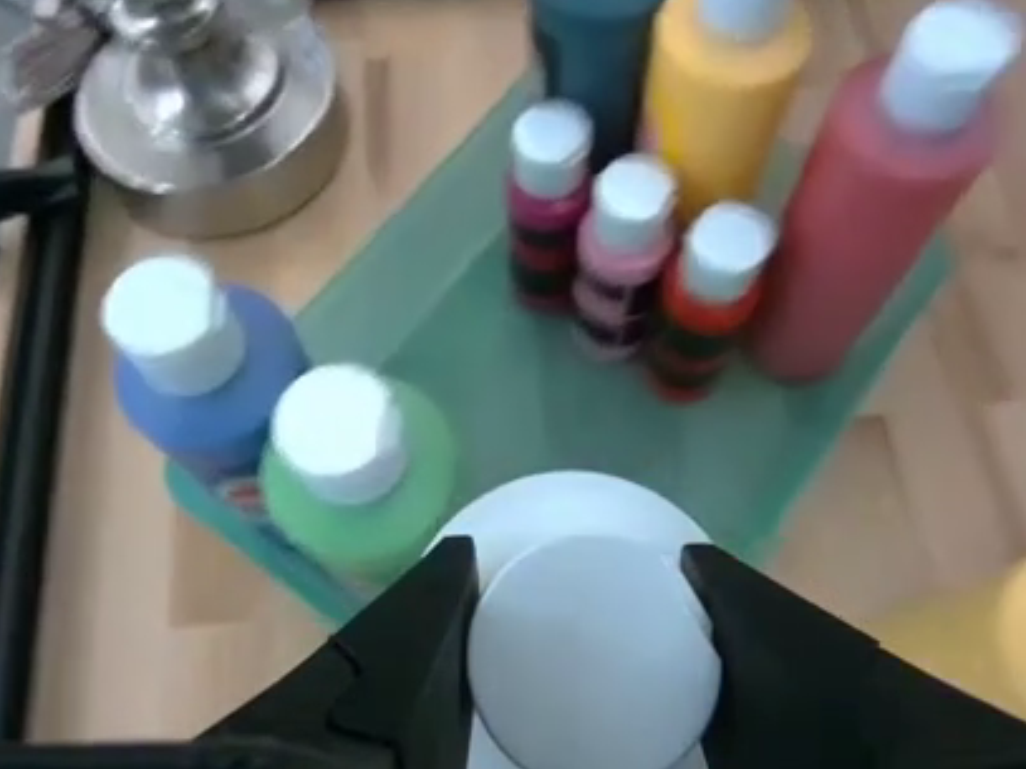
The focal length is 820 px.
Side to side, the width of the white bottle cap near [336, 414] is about 3.3 cm.
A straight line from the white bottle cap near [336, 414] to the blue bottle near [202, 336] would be 4.0 cm long.
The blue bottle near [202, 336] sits 19.0 cm from the camera.
